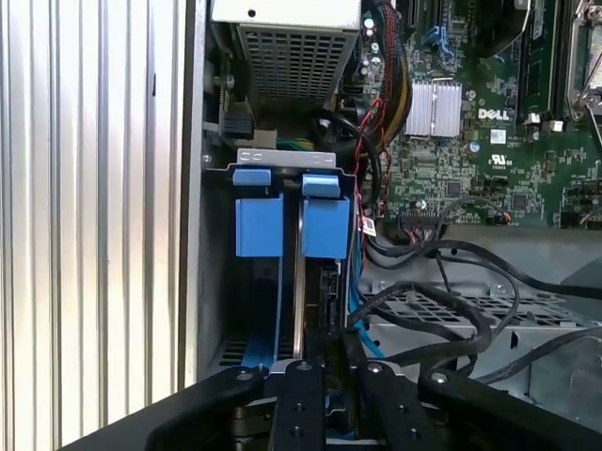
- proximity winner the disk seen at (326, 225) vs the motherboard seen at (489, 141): the disk
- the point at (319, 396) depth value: 9.3 centimetres
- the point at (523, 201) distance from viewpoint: 31.5 centimetres
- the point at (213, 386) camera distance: 10.1 centimetres
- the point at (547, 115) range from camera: 29.6 centimetres
